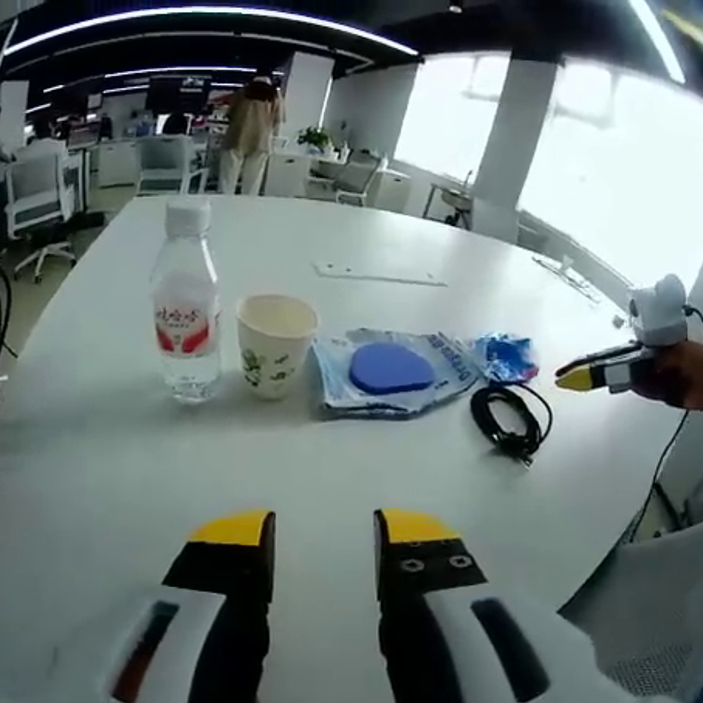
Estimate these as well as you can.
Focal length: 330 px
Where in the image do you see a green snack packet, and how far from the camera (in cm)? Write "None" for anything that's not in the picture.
None
